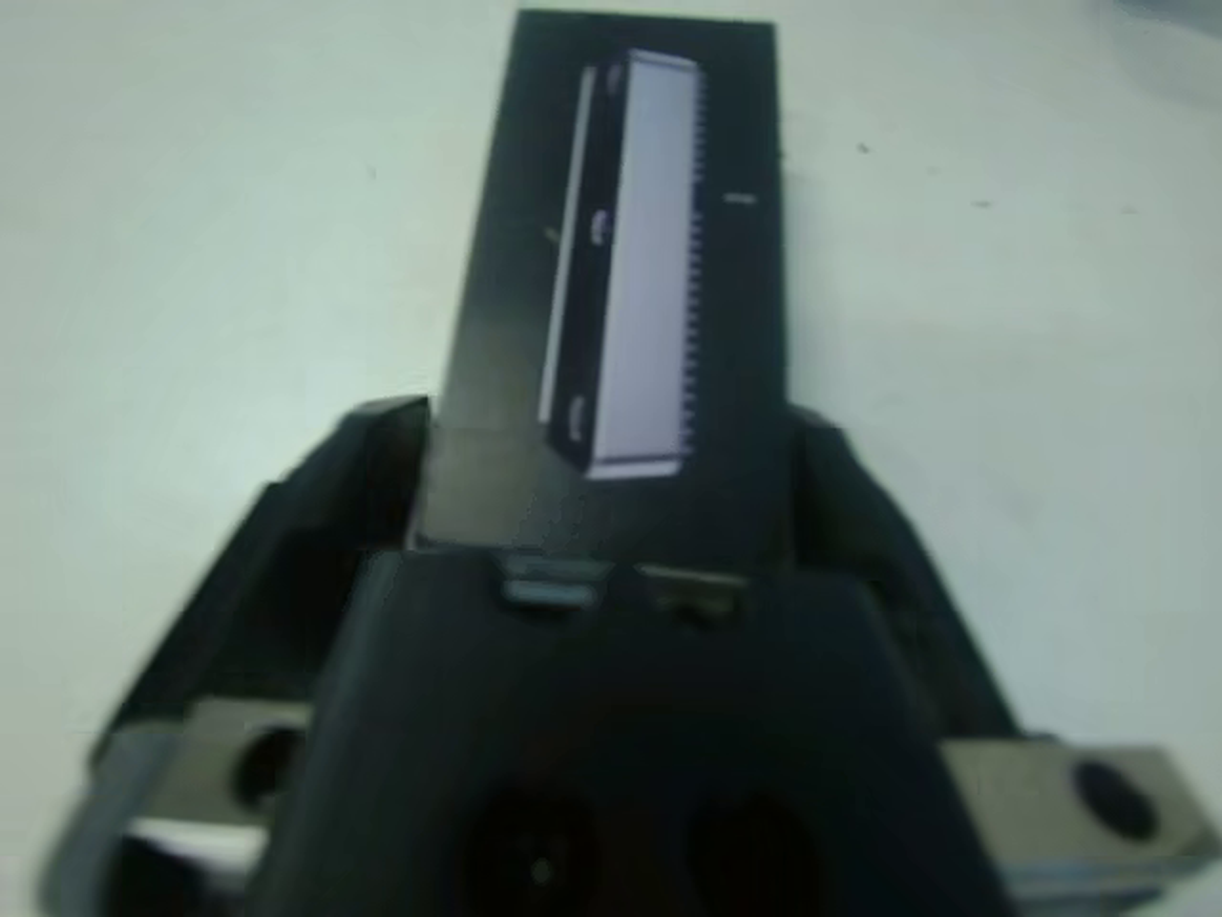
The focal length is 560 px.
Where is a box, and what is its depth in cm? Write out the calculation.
Location: (608, 428)
Endpoints: (468, 274), (782, 299)
Apparent size = sqrt((782 - 468)^2 + (299 - 274)^2) = 315 px
Physical size ≈ 5.5 cm
Distance from the camera = focal length * physical size / apparent size = 560 * 5.5 / 315 = 9.8 cm
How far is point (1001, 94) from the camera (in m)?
0.164
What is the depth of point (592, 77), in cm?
11.4
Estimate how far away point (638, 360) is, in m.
0.093
